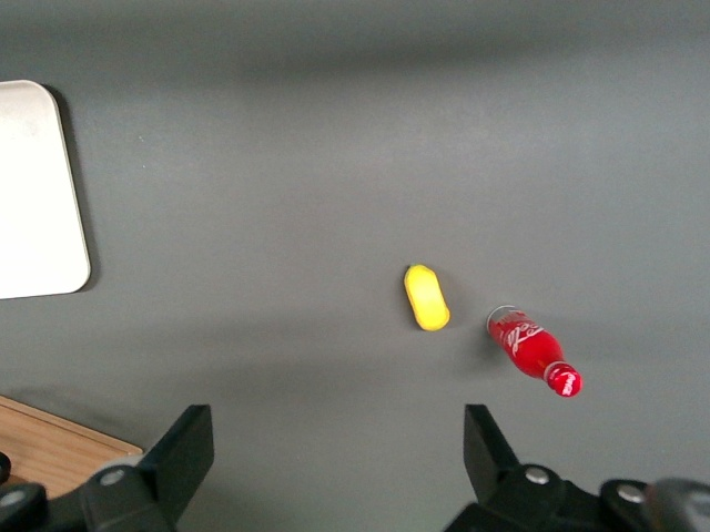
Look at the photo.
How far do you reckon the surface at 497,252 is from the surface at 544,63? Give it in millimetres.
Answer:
237 millimetres
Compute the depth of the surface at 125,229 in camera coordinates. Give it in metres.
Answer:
0.549 metres
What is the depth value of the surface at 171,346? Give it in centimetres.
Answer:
57.3 centimetres
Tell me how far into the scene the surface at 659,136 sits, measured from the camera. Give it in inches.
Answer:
20.9 inches
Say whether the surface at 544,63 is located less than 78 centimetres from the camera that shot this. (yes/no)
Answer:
yes
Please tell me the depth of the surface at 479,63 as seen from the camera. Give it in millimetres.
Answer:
518 millimetres
